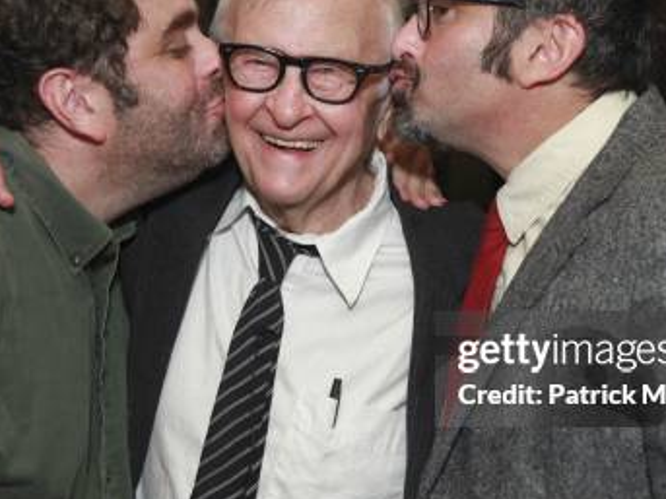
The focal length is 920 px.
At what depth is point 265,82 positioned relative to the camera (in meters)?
1.71

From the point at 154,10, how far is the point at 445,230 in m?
0.69

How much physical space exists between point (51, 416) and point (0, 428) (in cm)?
9

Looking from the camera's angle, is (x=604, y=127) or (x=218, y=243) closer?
(x=604, y=127)

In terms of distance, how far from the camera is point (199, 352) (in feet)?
5.64

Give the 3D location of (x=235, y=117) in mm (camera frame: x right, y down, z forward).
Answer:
(-187, -255, 1760)

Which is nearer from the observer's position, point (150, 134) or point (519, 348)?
point (519, 348)

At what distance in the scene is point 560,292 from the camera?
1278 mm

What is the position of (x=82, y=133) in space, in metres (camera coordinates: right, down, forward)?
(-0.44, -0.21, 1.62)

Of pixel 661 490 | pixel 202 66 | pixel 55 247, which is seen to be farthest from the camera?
pixel 202 66

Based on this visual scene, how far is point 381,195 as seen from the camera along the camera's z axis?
185cm

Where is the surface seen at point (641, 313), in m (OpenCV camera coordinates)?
(0.39, 0.08, 1.17)

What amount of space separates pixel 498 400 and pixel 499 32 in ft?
2.10

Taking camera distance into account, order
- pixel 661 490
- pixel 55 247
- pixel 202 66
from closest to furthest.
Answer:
1. pixel 661 490
2. pixel 55 247
3. pixel 202 66

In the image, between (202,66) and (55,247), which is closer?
(55,247)

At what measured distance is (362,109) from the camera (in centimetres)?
175

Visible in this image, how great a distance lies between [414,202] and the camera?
73.7 inches

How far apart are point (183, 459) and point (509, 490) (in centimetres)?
63

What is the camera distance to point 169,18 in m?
1.69

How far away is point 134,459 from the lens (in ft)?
5.58

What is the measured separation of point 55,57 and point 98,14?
4.2 inches

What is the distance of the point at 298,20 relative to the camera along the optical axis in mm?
1677

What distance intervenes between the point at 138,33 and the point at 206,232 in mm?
408
